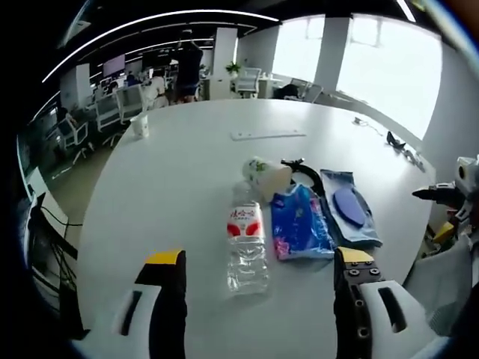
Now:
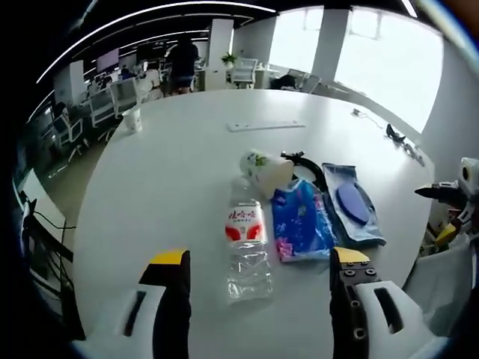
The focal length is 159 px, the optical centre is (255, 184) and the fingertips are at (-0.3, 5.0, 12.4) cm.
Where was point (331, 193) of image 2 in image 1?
[328, 197]
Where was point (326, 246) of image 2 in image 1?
[321, 245]
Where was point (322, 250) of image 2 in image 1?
[317, 248]
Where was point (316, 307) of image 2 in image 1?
[313, 303]
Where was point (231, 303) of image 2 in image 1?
[230, 296]
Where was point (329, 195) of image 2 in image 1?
[326, 199]
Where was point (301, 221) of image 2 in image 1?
[297, 223]
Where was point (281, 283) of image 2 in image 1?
[279, 279]
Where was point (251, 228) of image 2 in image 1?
[250, 225]
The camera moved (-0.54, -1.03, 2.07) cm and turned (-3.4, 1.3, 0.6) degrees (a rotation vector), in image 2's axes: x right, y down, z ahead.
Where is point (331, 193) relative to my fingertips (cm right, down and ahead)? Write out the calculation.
In image 1: (328, 197)
Lens distortion: small
Corrected for the turn = (328, 197) rotated by (3.4, -1.3, -0.6) degrees = (324, 187)
Disparity in x = 324 − 331 = -7 px, too small to triangulate
Estimated depth ≈ 28.9 cm
Right of the camera ≈ 15.2 cm
Down from the camera ≈ 1.8 cm
From the fingertips = (right, down, depth) − fingertips = (15.2, 1.8, 28.9) − (-0.3, 5.0, 12.4) = (15.5, -3.2, 16.5) cm
Between the fingers? no
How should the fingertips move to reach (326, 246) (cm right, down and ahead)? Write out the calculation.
In image 1: (321, 245)
Lens distortion: large, but it mostly cancels out here
Corrected for the turn = (321, 245) rotated by (3.4, -1.3, -0.6) degrees = (316, 233)
Disparity in y = 233 − 246 = -13 px
Pixels from centre = 233 − 184 = 49 px
Depth = (focal length × move down − pixels from centre × move ahead) ÷ disparity = (159 × (-1.03) − 49 × 2.07) ÷ (-13) = (-163.77 − 101.43) ÷ (-13) = -265.2 ÷ (-13) = 20.4 cm
Right of the camera ≈ 10.5 cm
Down from the camera ≈ 9.1 cm
From the fingertips = (right, down, depth) − fingertips = (10.5, 9.1, 20.4) − (-0.3, 5.0, 12.4) = (10.8, 4.1, 8.0) cm
Between the fingers? no
